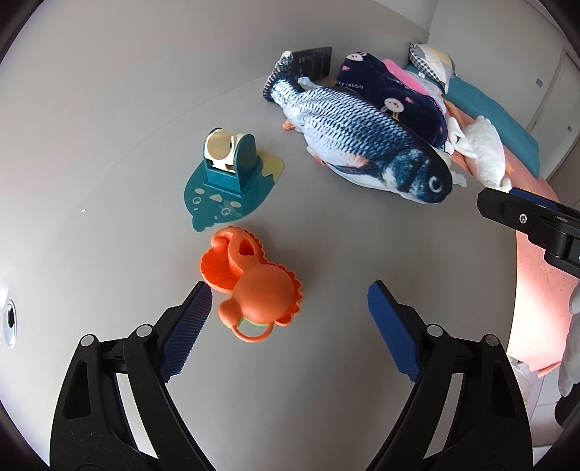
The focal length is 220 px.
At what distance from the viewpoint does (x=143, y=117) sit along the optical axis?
0.209 m

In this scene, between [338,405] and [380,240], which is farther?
[380,240]

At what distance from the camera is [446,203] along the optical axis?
210 millimetres

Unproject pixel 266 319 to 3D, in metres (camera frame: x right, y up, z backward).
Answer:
(-0.014, -0.049, -0.117)

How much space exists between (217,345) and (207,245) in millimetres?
75

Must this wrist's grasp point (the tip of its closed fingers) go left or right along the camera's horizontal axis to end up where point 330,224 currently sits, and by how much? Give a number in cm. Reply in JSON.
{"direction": "right", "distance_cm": 3.3}

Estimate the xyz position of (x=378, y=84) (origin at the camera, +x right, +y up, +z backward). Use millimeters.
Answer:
(200, 334, -403)

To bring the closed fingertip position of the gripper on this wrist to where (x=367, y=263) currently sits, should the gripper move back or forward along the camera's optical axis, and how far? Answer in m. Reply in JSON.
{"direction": "forward", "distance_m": 0.035}

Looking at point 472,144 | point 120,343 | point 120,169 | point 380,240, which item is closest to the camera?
point 120,343

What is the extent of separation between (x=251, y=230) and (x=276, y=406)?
13.0 cm

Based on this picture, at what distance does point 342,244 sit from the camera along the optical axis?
173 mm

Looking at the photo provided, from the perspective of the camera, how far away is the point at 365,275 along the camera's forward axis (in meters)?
0.161

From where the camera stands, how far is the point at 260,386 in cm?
11.5

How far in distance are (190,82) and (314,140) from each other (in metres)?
0.201

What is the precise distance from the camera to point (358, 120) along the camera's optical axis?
0.167 meters

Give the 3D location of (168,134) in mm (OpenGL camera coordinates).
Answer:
(-153, 120, -231)

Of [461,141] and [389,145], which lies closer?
[389,145]

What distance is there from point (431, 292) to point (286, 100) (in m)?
0.246

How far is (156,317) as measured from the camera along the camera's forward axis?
130 mm

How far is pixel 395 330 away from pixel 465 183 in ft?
0.783

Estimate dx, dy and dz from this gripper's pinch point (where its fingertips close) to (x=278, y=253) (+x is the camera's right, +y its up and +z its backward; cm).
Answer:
(-0.9, 1.8, -3.4)

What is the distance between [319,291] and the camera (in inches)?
5.99

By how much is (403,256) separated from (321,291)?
0.258 feet

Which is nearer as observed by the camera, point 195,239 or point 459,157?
point 195,239

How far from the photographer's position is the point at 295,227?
178mm

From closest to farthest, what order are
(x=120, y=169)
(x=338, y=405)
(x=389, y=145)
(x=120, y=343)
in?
(x=120, y=343) < (x=338, y=405) < (x=389, y=145) < (x=120, y=169)

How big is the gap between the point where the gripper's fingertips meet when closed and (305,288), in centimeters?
2.5
